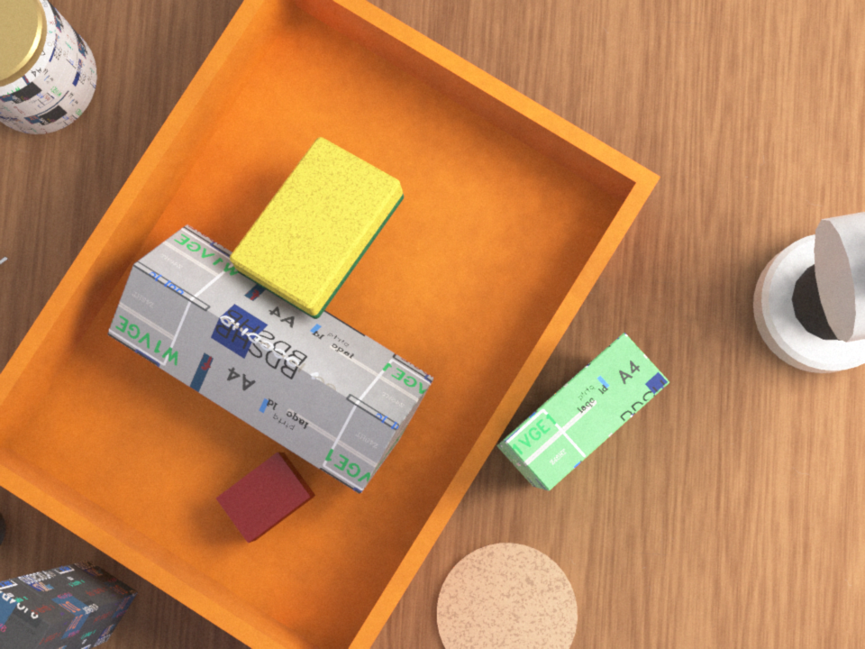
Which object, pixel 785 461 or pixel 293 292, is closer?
pixel 293 292

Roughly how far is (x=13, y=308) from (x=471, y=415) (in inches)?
13.27

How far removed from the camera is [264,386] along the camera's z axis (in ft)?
2.902

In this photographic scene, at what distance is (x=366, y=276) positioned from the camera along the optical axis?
38.09 inches

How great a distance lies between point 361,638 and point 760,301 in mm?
352

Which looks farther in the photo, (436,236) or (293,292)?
(436,236)

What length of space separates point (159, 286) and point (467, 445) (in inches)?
9.47

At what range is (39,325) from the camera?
89.7 cm

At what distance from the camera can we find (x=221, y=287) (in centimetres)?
89.8

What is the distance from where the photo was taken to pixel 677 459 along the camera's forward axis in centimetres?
95.1

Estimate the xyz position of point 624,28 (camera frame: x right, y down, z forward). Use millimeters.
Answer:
(139, -214, 985)

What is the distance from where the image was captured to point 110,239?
2.968ft

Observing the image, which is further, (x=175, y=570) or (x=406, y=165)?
(x=406, y=165)

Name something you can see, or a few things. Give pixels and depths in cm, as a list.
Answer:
- sponge (317, 227): 89.7 cm

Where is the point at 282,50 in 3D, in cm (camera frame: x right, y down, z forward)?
(-10.9, -19.9, 98.6)

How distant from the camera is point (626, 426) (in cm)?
95.4

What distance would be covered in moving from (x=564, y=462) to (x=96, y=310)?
381 mm

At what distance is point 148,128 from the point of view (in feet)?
3.235
